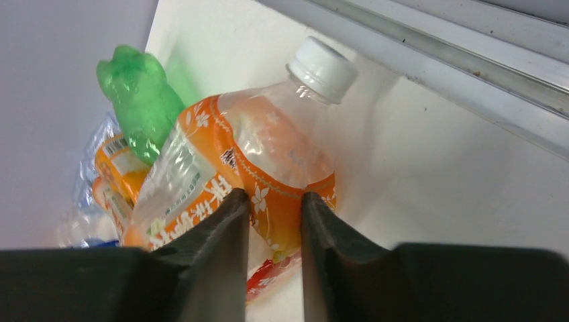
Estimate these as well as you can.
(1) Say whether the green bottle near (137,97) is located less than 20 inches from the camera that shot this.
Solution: Yes.
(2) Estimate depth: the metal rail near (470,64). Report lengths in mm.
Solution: 146 millimetres, roughly.
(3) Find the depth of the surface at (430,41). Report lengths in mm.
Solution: Approximately 160 millimetres.
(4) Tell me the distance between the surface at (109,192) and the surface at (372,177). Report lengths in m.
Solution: I get 0.255 metres.
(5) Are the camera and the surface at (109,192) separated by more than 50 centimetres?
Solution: No.
